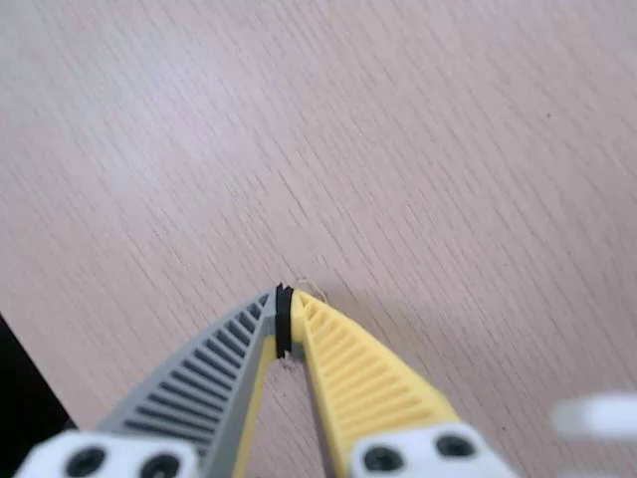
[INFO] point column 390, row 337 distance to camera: 13.6 centimeters.
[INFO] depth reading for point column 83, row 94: 13.7 centimeters.
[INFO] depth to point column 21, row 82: 13.9 centimeters.
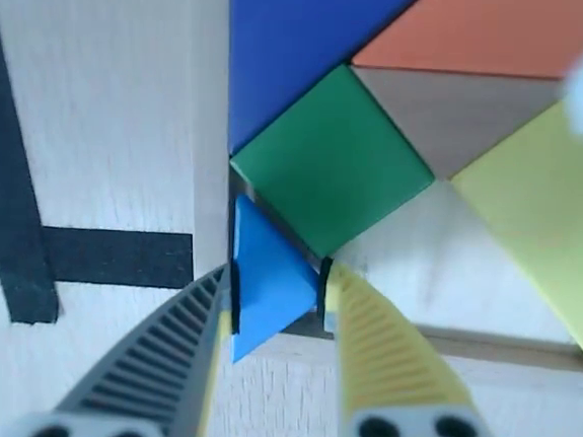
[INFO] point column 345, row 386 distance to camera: 8.6 centimeters.
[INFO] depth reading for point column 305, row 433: 15.9 centimeters.
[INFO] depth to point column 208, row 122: 11.1 centimeters.
